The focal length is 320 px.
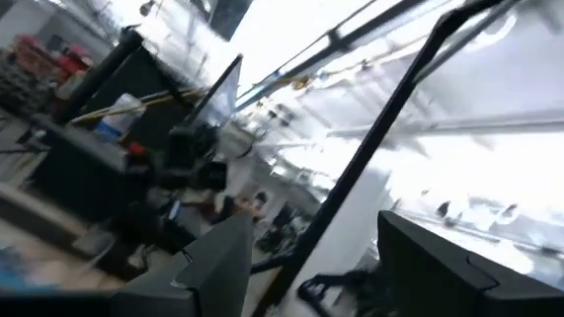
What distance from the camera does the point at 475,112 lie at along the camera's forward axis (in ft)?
7.758

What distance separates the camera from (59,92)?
3321 mm

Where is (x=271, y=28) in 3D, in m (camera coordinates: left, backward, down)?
(0.103, -3.107, -1.251)

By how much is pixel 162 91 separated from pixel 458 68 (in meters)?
1.967

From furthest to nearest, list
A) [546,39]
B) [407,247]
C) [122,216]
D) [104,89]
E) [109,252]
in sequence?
[546,39]
[104,89]
[122,216]
[109,252]
[407,247]

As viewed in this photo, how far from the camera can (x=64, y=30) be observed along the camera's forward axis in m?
3.416

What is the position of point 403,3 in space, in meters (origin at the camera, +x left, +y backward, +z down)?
(-0.735, -1.938, -0.936)

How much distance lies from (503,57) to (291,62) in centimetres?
181.1

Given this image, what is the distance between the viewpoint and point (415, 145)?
9.822ft

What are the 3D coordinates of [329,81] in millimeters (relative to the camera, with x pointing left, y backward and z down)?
(-472, -3198, -764)

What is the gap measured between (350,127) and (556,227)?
2.022m

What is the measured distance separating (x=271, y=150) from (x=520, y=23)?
2.791 metres

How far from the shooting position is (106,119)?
1.139 meters

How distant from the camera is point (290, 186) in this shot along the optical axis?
3.876 m

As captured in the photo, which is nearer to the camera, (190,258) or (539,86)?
(190,258)

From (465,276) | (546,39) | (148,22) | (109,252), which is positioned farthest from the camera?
(148,22)

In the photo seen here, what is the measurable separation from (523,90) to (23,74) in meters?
4.214

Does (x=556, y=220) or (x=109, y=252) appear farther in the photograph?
(x=556, y=220)

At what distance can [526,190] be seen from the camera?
99.99 inches

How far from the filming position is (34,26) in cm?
327.8

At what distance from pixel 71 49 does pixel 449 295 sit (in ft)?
13.902

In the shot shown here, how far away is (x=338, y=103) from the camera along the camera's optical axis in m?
3.394
